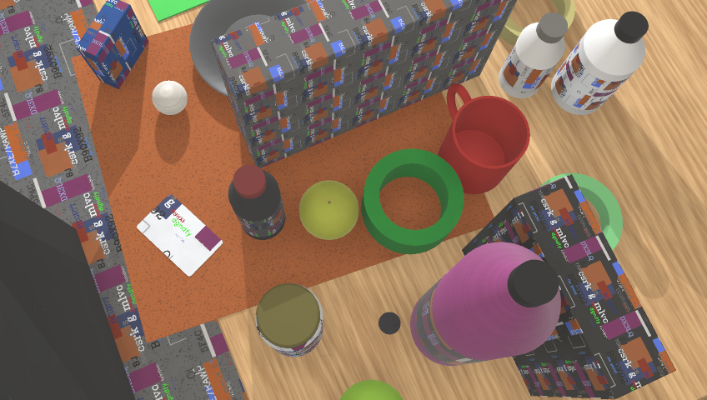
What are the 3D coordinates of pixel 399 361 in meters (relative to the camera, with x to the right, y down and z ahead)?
(0.051, 0.176, 0.717)

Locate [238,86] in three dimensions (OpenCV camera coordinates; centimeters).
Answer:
(-10.0, -9.9, 57.4)

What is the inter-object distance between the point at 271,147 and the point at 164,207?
145 mm

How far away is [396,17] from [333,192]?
199 mm

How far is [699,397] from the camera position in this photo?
2.365 feet

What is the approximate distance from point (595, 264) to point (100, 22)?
1.862ft

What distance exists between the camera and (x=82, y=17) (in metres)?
1.800

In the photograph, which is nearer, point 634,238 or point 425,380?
point 425,380

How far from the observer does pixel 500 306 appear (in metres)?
0.460

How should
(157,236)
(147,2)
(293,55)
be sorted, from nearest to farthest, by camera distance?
(293,55), (157,236), (147,2)

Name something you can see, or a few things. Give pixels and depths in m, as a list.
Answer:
- card (179, 235): 0.743 m
- bottle (257, 202): 0.633 m
- jar (290, 319): 0.585 m
- box (593, 297): 0.527 m

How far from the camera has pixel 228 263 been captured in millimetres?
737

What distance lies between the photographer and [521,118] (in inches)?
27.69

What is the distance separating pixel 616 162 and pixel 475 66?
0.679ft

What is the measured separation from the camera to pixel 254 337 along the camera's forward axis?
0.718 metres

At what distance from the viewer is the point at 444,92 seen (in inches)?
31.84

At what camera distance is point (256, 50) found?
1.917ft

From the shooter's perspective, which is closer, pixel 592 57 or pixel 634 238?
pixel 592 57
